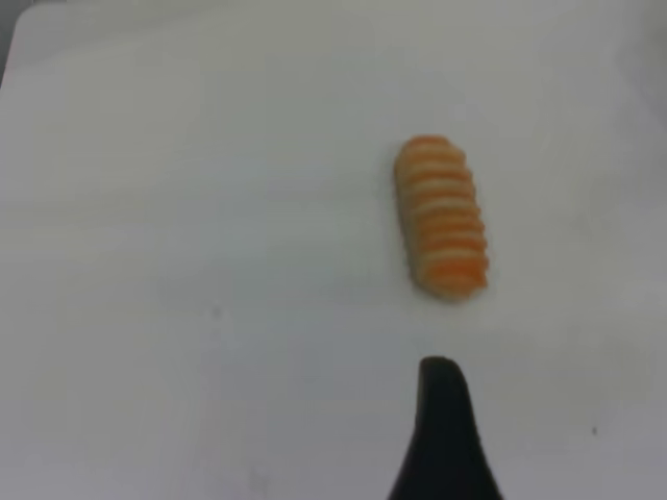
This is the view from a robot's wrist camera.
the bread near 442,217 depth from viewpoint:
49.9 centimetres.
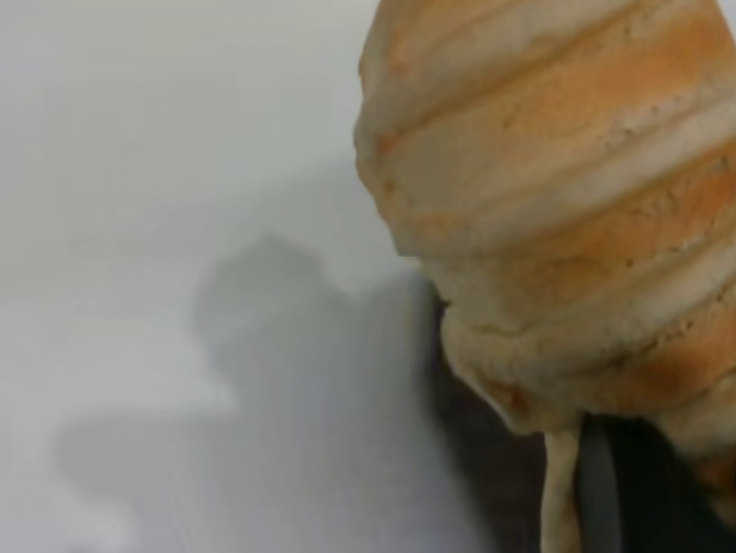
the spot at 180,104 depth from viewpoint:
35.1 centimetres.
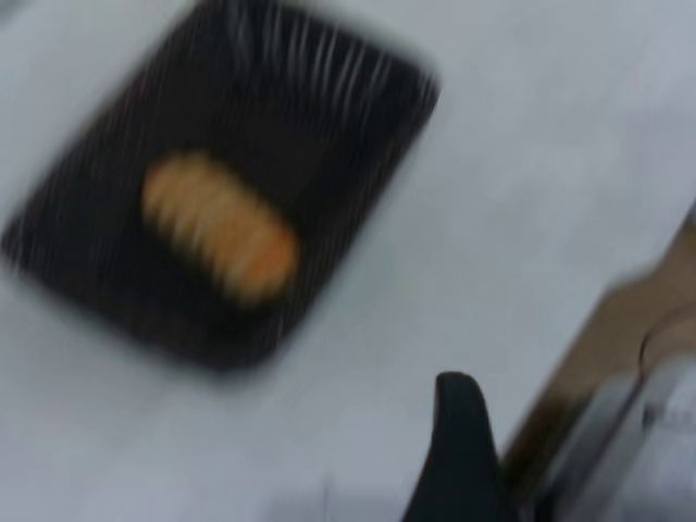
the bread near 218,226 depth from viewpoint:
49.5 centimetres.
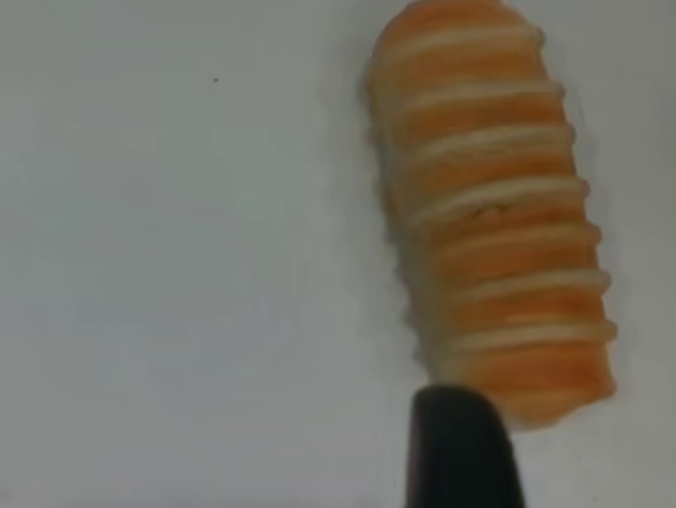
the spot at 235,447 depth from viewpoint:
44.8 centimetres.
